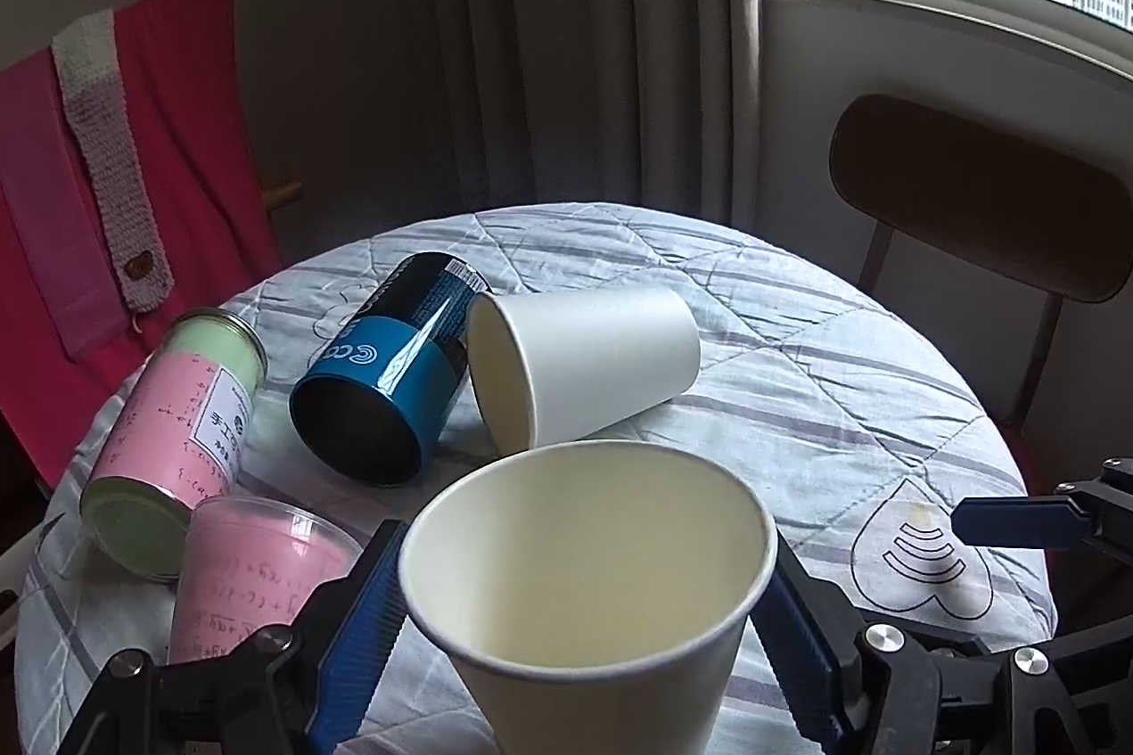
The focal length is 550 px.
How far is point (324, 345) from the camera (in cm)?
32.1
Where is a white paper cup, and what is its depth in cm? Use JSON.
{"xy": [587, 584], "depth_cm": 12.4}
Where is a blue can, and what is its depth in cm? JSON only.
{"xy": [369, 406], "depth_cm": 20.9}
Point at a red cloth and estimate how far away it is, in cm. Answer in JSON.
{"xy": [171, 41], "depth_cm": 63.1}
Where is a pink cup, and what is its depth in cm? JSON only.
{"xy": [255, 555], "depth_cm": 13.6}
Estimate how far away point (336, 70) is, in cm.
109.5
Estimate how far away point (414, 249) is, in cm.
42.3
